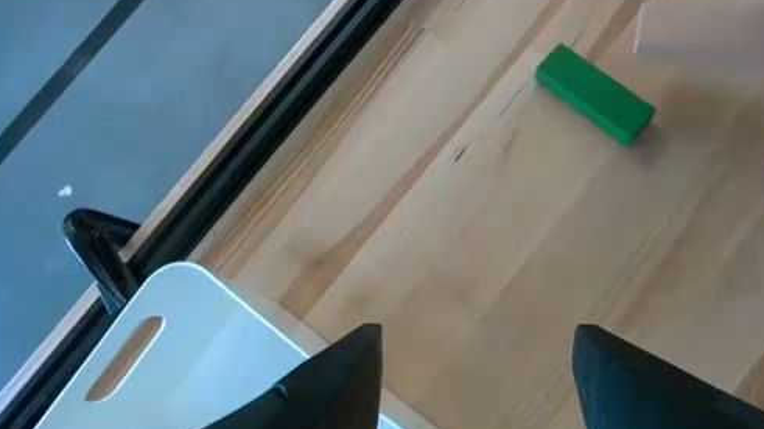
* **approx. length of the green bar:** 7.5cm
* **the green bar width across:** 2.8cm
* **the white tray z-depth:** 32.3cm
